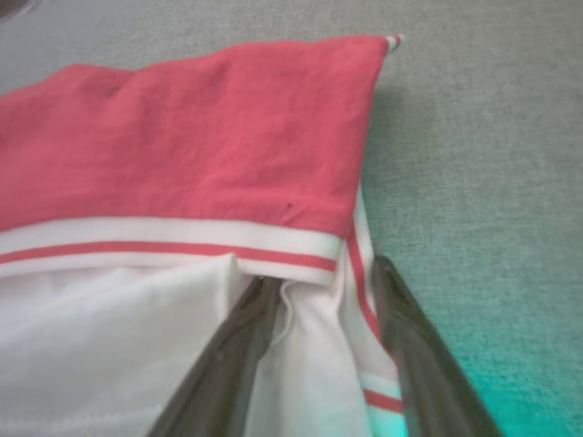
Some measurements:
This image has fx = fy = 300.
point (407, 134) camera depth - 11 cm
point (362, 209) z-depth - 10 cm
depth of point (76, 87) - 13 cm
